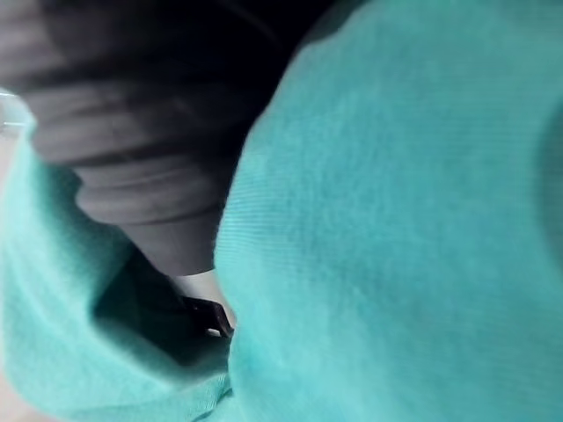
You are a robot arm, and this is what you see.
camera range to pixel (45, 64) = 4.7cm
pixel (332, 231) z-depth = 4.6cm
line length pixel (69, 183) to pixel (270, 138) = 5.5cm
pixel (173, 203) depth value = 6.5cm
